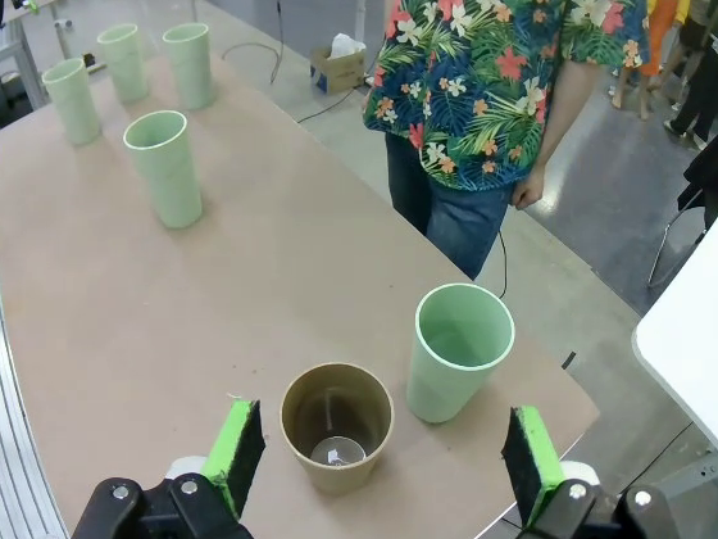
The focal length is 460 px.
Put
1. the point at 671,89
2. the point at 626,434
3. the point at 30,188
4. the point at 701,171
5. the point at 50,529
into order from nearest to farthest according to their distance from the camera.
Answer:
the point at 50,529 < the point at 30,188 < the point at 626,434 < the point at 701,171 < the point at 671,89

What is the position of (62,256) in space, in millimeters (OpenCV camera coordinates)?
(-470, -23, 626)

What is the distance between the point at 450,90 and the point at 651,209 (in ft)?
6.472

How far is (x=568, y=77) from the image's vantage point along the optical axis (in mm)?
686

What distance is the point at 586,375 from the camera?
60.09 inches

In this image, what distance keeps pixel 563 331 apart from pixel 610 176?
1142 millimetres

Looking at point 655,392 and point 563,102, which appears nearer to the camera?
point 563,102

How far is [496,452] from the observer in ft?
1.567

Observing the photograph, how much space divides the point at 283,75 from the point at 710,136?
10.074 ft

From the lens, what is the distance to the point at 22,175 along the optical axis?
747 mm

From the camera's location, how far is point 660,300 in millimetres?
619

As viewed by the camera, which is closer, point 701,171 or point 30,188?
point 30,188

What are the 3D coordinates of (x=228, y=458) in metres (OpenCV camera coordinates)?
(-0.031, 0.046, 0.102)

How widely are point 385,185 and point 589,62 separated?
1.489 metres

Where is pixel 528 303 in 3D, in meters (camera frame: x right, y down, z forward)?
(0.666, 0.132, 1.722)

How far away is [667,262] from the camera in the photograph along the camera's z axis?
6.226ft

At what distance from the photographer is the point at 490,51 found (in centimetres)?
65.7

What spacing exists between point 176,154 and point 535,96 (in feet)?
1.901

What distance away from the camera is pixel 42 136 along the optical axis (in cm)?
82.4

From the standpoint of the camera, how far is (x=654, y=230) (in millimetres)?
2025

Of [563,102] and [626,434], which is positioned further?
[626,434]

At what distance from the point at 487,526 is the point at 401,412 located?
16.3cm

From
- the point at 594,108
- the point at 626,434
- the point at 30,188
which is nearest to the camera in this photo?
the point at 30,188
